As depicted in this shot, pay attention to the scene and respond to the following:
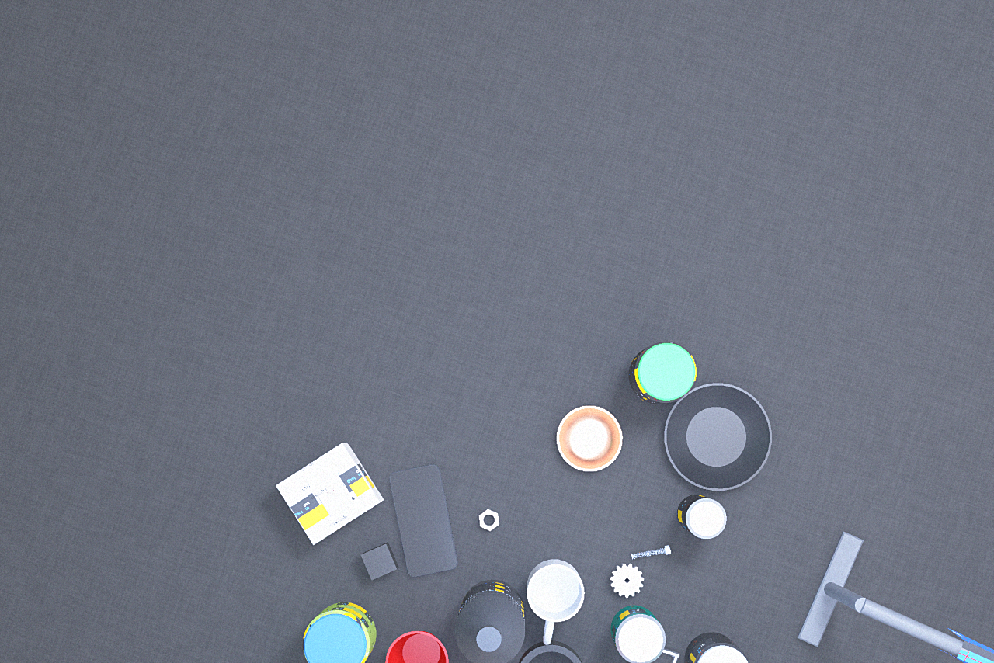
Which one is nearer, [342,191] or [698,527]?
[698,527]

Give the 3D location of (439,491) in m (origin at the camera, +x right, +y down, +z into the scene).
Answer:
(-0.080, 0.223, 2.356)

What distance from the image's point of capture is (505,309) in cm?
237.8

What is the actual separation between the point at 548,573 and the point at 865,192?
0.69 metres

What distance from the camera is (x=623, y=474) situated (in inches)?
93.02

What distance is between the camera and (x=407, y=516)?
7.725ft

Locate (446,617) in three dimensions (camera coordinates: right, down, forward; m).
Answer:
(-0.071, 0.397, 2.354)

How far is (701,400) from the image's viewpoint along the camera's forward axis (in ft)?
7.73

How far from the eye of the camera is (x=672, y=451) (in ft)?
7.69

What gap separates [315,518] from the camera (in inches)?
90.09

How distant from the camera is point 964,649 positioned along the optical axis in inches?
83.00

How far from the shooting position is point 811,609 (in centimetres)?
233.7

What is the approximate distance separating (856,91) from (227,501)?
3.451 feet

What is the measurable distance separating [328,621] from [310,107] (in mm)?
719

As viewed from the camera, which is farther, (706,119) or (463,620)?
(706,119)

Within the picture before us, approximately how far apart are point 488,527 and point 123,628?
526 millimetres

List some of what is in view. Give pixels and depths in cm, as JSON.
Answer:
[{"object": "mug", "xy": [554, 593], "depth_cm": 235.0}, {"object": "bowl", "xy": [589, 438], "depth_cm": 236.2}]
